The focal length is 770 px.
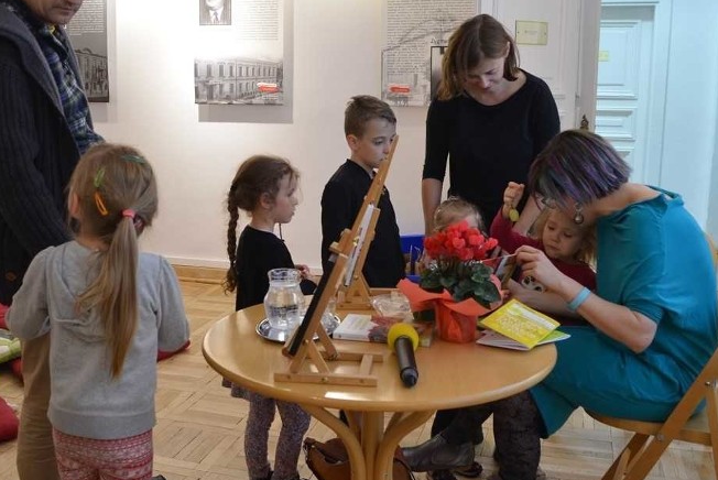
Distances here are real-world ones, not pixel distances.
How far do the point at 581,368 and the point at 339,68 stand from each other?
3.16 m

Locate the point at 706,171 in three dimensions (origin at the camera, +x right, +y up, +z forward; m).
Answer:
(3.04, 0.60, 6.78)

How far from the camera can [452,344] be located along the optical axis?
1.67m

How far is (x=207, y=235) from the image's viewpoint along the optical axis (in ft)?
16.6

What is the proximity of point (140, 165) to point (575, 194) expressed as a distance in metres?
0.97

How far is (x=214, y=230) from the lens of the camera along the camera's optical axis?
16.5ft

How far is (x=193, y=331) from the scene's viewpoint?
3995 millimetres

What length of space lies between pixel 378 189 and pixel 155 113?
370 cm

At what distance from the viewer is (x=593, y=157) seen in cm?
177

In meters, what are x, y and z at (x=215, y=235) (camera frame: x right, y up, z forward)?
(-0.95, 0.03, 5.03)

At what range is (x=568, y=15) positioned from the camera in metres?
4.14

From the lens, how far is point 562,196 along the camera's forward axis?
5.89 feet

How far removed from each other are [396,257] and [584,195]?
789mm

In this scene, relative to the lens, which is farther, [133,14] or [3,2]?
[133,14]

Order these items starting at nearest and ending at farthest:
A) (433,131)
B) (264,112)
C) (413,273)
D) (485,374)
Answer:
(485,374) < (433,131) < (413,273) < (264,112)

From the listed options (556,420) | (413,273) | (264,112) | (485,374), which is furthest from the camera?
(264,112)

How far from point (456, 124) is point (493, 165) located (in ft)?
0.64

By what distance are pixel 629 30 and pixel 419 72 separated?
3229 millimetres

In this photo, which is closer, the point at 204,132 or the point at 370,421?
the point at 370,421

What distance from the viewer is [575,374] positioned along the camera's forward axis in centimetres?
186

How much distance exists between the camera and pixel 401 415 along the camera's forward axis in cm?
173

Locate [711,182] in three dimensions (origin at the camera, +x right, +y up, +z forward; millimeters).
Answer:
(2873, 473, 6314)
